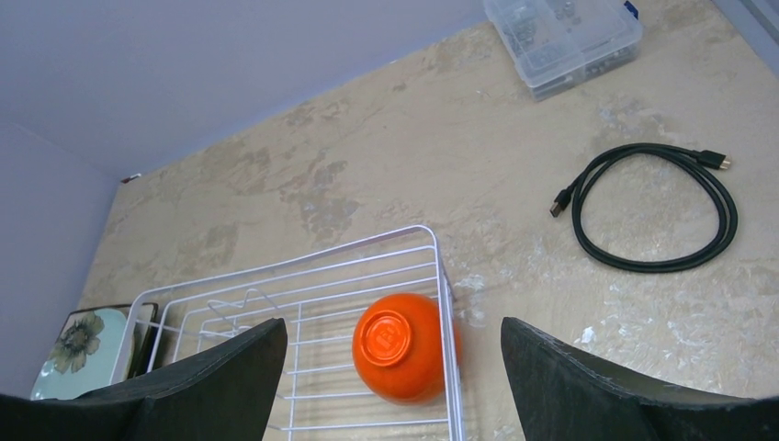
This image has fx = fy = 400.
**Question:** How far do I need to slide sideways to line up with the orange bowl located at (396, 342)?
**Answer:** 0.3 cm to the right

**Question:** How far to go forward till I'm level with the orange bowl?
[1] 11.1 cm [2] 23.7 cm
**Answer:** 1

